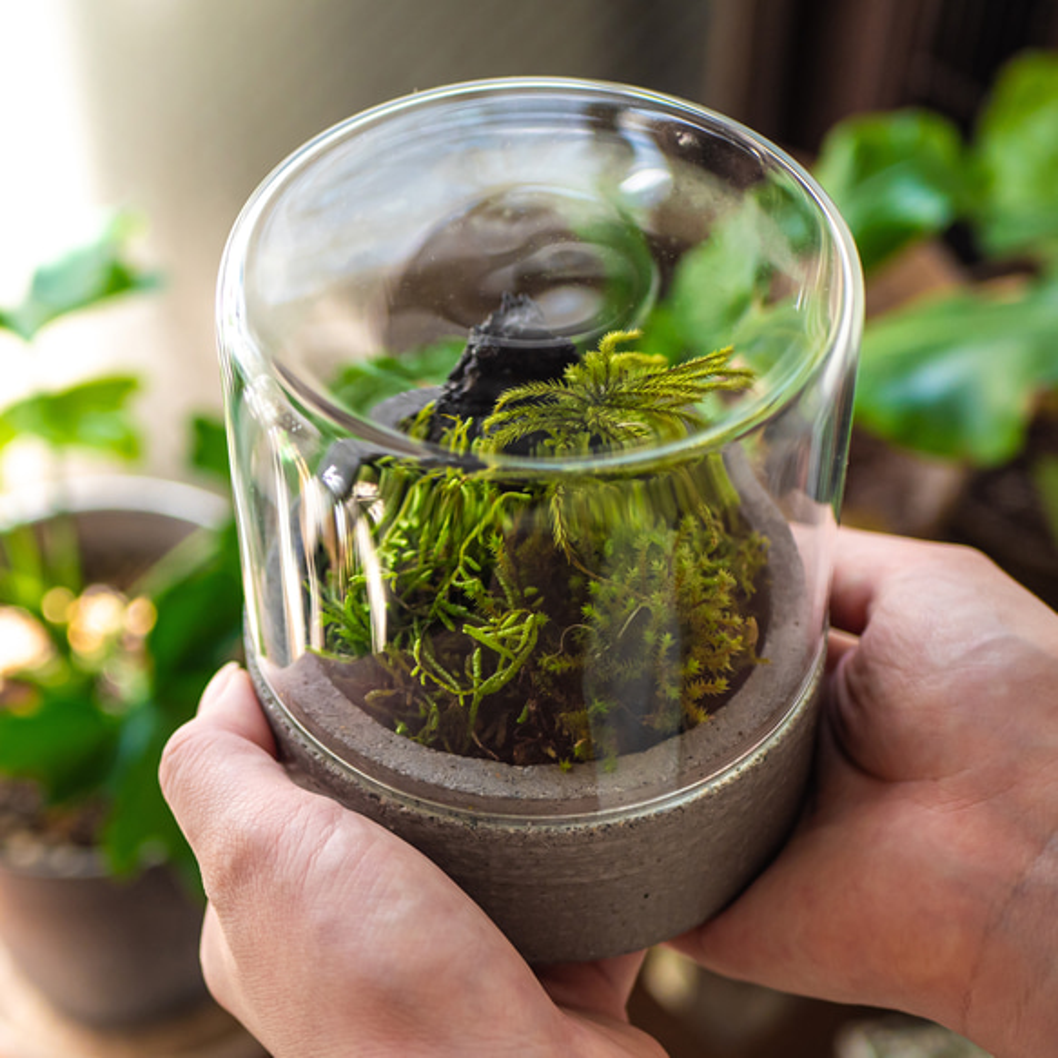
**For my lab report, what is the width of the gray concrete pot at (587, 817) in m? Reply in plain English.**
The true width of the gray concrete pot at (587, 817) is 0.082 m.

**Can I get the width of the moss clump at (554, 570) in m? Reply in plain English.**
The physical width of the moss clump at (554, 570) comes out to 0.080 m.

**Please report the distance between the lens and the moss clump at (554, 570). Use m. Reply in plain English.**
The moss clump at (554, 570) has a depth from the camera of 0.284 m.

